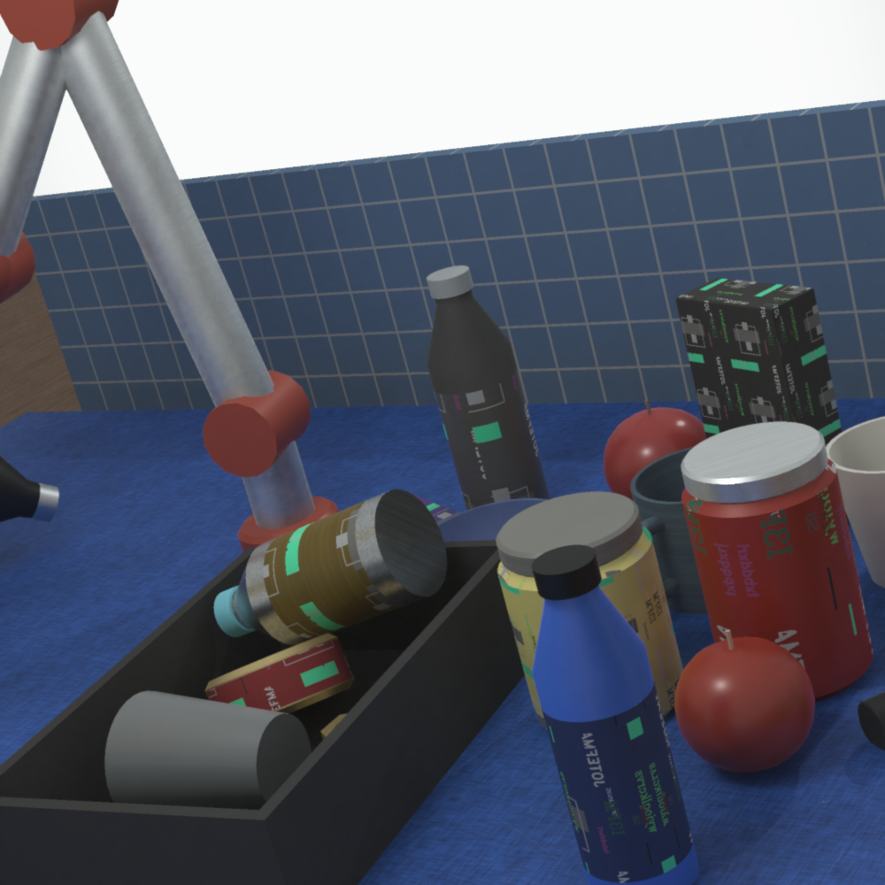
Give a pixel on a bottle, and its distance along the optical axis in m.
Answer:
(607, 730), 0.886 m

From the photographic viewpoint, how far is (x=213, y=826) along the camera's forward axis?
951 mm

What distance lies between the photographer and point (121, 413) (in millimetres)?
1907

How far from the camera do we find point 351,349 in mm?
1824

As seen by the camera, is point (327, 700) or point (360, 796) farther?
point (327, 700)

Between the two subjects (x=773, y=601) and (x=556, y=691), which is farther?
(x=773, y=601)

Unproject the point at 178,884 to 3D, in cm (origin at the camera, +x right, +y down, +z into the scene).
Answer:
(-13.4, 22.3, 98.1)

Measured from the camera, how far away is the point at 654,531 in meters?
1.17

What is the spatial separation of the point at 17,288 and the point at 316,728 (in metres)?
0.41

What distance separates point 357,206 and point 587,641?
929 mm

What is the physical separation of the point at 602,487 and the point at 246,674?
1.272ft

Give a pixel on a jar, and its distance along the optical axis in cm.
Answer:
(778,548), 101.7 cm

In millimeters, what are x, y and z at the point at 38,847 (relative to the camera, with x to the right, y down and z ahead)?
(-212, 212, 1018)

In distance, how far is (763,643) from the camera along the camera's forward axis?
996 mm

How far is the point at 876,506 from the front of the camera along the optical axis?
1.12 meters

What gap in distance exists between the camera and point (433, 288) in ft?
4.34

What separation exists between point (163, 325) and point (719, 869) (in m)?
1.15

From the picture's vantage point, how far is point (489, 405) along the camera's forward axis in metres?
1.33

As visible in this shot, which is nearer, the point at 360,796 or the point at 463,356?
the point at 360,796
